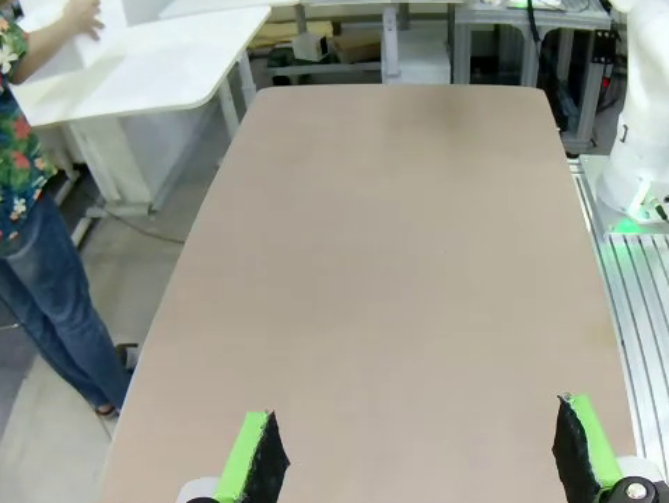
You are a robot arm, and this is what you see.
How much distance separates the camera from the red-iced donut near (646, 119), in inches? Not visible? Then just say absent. absent
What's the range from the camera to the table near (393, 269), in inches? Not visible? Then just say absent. 26.5 inches
